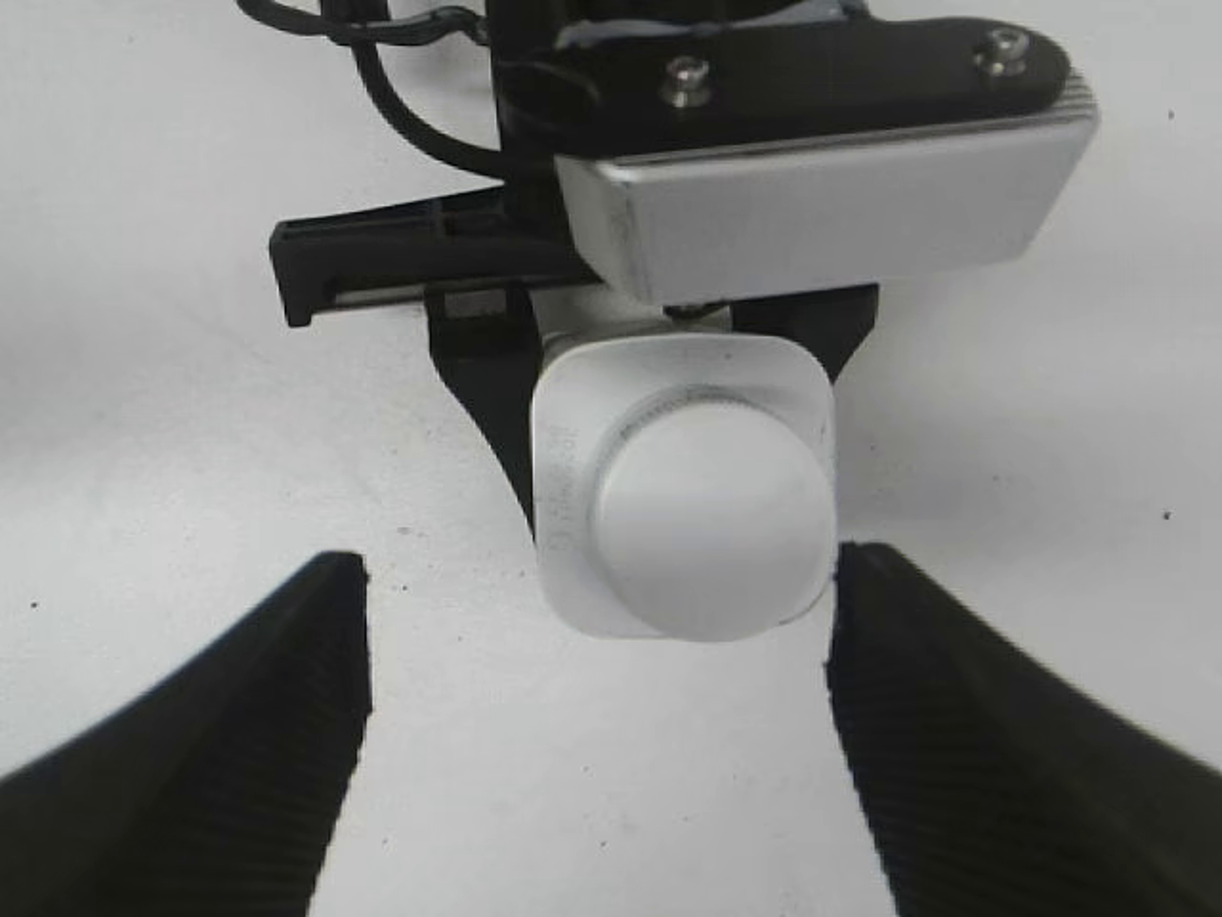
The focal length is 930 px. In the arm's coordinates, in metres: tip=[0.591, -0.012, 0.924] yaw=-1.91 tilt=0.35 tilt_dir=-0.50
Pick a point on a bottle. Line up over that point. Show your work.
Bottle: pixel (566, 478)
Where the gripper would land: (590, 561)
Error right in the picture: about -0.003 m
Error up in the picture: about 0.011 m
Picture right, in the arm's axes = (cos(yaw), sin(yaw)) = (cos(-1.91), sin(-1.91)) = (-0.333, -0.943)
Picture up, in the arm's axes = (-sin(yaw), cos(yaw)) = (0.943, -0.333)
Move = error right * picture right + error up * picture up = -0.003 * (-0.333, -0.943) + 0.011 * (0.943, -0.333) = (0.011, -0.001) m
New position = tip + move = (0.591, -0.012) + (0.011, -0.001) = (0.602, -0.013) m
Length of the move = sqrt(0.011^2 + (-0.001)^2) = 0.011 m
Lined up before moving (within 0.02 m)? 0.011 < 0.02, so yes
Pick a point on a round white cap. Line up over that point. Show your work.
Round white cap: pixel (711, 516)
Where the gripper would land: (590, 561)
Error right in the picture: about 0.020 m
Error up in the picture: about 0.008 m
Picture right, in the arm's axes = (cos(yaw), sin(yaw)) = (cos(-1.91), sin(-1.91)) = (-0.333, -0.943)
Picture up, in the arm's axes = (-sin(yaw), cos(yaw)) = (0.943, -0.333)
Move = error right * picture right + error up * picture up = 0.020 * (-0.333, -0.943) + 0.008 * (0.943, -0.333) = (0.001, -0.022) m
New position = tip + move = (0.591, -0.012) + (0.001, -0.022) = (0.592, -0.034) m
Length of the move = sqrt(0.001^2 + (-0.022)^2) = 0.022 m
Lined up before moving (within 0.02 m)? 0.022 >= 0.02, so no
